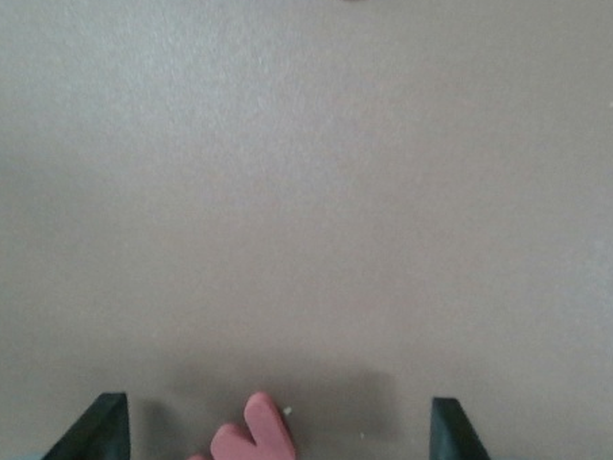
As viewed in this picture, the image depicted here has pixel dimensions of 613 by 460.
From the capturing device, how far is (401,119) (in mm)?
167

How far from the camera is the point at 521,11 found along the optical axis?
0.555ft

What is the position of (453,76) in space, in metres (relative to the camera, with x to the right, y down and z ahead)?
(0.048, -0.050, 0.168)

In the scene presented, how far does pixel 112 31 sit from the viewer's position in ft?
0.555

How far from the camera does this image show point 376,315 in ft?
0.540

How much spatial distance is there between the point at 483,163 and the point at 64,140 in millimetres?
134

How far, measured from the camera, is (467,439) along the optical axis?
0.123m

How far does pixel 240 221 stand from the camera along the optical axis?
0.166 m

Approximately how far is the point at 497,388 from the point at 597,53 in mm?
114

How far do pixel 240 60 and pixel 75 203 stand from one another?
70mm

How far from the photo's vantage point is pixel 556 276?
0.165 m

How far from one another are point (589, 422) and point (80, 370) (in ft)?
0.525

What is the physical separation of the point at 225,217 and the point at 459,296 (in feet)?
0.256

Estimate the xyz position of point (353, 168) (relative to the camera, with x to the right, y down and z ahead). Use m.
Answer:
(0.015, -0.020, 0.167)

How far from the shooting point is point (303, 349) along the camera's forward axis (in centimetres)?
16.4

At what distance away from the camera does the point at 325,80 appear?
16.8 cm

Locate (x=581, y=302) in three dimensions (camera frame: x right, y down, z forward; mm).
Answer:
(88, 23, 165)
